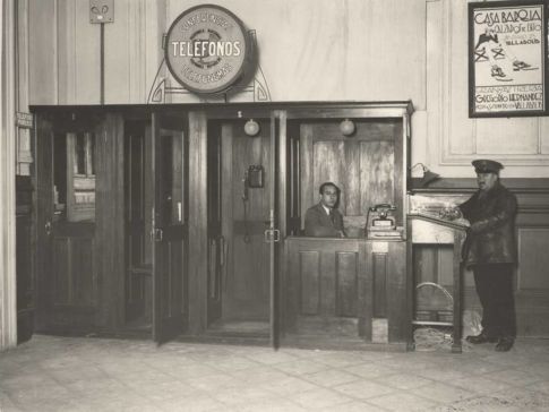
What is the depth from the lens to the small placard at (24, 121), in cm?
643.8
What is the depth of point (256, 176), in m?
7.164
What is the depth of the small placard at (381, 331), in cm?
603.1
